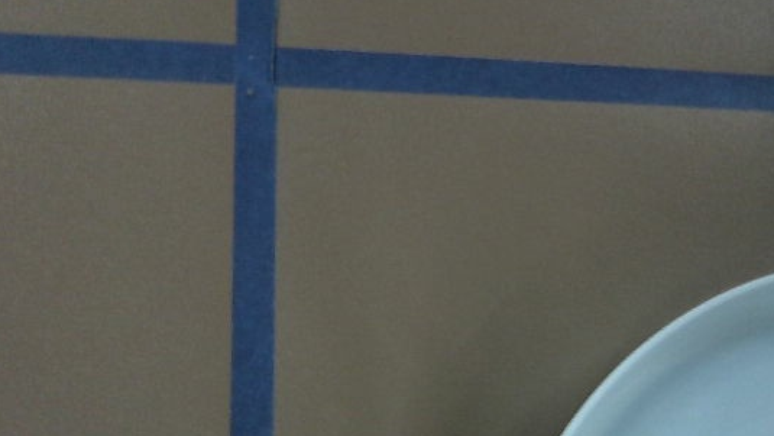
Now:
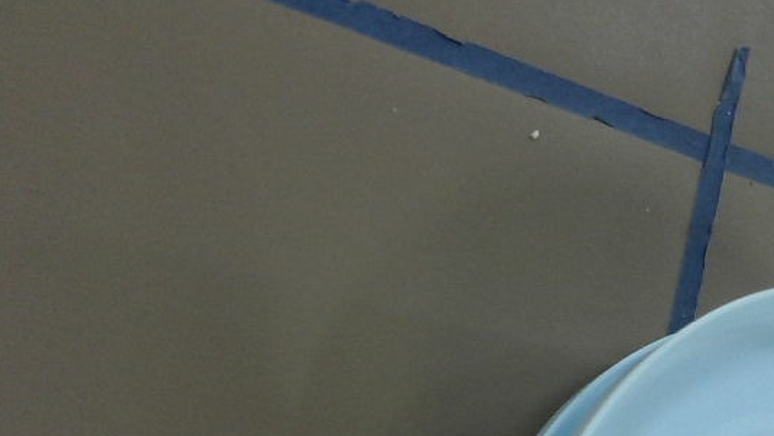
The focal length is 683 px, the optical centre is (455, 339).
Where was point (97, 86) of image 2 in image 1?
out of view
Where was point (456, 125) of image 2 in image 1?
out of view
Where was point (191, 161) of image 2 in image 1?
out of view
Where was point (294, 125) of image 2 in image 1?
out of view
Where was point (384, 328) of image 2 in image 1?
out of view
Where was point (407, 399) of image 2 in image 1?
out of view
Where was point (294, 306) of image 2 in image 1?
out of view
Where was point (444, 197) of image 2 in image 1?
out of view
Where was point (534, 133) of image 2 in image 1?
out of view
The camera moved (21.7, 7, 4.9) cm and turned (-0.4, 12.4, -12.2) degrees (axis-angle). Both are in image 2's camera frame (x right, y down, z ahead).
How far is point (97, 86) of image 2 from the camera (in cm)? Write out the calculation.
In image 1: out of view, so can't triangulate
Depth by eye ≈ 19.5 cm
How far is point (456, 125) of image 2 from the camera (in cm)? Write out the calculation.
In image 1: out of view, so can't triangulate
Depth by eye ≈ 22.7 cm
